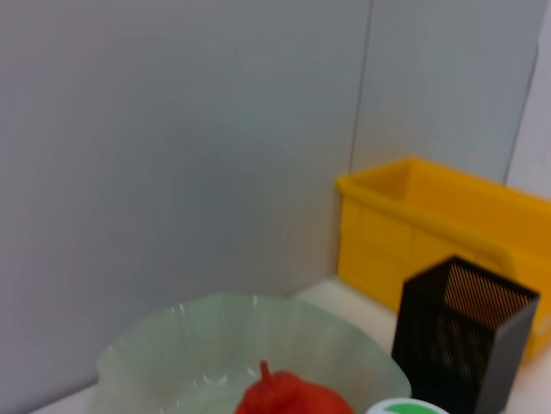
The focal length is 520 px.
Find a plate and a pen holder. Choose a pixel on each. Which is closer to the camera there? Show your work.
Plate: pixel (171, 336), depth: about 41.9 cm
Pen holder: pixel (461, 345), depth: about 36.0 cm
Compare the depths: 36.0 < 41.9
Answer: pen holder
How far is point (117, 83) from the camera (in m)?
0.360
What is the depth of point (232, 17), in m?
0.402
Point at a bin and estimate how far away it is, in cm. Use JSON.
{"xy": [430, 216], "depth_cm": 48.1}
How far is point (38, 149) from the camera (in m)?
0.341
